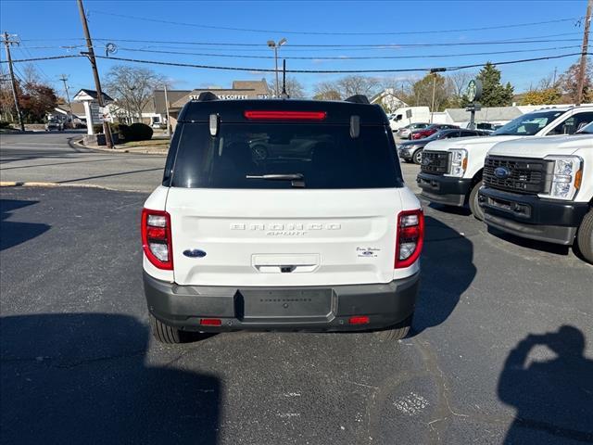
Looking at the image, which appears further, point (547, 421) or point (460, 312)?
point (460, 312)

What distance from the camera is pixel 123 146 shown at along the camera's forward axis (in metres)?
26.6

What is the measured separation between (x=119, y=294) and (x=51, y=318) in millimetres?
659

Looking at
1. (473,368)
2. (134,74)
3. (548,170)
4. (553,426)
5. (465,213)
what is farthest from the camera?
(134,74)

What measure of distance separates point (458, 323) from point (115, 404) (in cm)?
293

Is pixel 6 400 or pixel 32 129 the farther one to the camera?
pixel 32 129

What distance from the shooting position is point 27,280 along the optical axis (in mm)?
4285

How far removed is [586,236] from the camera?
4578 millimetres

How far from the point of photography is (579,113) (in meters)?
6.50

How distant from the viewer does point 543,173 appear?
467 cm

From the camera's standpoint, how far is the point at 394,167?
2500 mm

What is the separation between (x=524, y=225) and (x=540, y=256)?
0.74 metres

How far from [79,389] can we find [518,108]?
2548 inches

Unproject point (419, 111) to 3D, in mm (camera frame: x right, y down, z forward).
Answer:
(20117, -18143, 59250)

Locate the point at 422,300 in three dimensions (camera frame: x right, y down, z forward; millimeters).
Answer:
(1328, 828, 3826)

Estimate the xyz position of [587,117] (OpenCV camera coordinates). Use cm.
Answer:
(519, -187, 644)

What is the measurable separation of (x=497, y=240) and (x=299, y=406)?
16.2 feet

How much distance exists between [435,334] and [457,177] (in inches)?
180

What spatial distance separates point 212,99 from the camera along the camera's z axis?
2559 millimetres

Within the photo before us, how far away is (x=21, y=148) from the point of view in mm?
25031

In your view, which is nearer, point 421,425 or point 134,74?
point 421,425

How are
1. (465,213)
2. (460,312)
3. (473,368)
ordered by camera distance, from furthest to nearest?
(465,213) → (460,312) → (473,368)

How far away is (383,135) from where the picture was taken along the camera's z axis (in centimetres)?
253
